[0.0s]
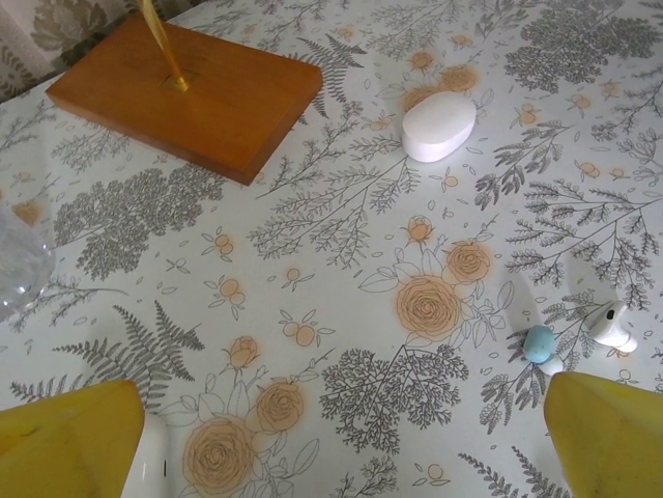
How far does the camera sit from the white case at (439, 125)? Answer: 28.6 centimetres
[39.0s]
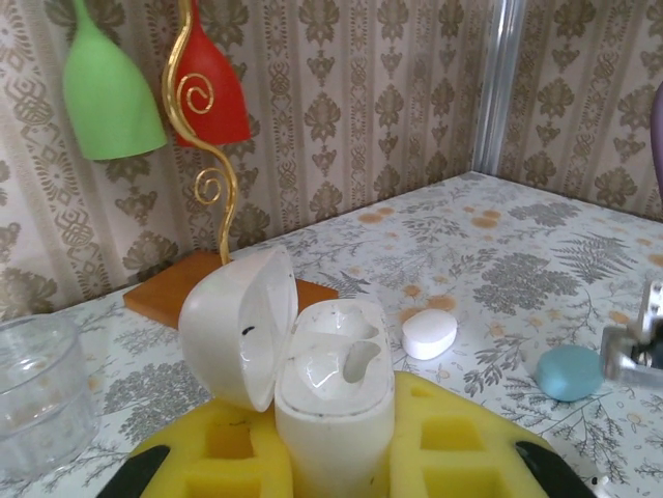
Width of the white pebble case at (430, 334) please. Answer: 5.3 centimetres
